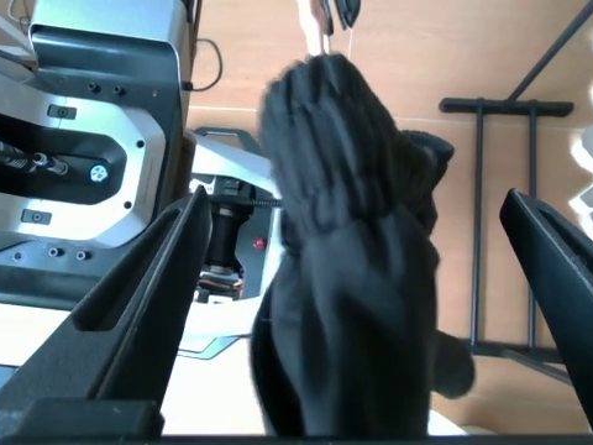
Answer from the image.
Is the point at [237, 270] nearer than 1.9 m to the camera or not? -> Yes
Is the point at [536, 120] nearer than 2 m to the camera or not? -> Yes
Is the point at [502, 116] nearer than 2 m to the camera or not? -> Yes
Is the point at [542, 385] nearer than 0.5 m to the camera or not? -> No
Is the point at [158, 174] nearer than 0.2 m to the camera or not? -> No
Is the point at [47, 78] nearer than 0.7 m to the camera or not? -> Yes
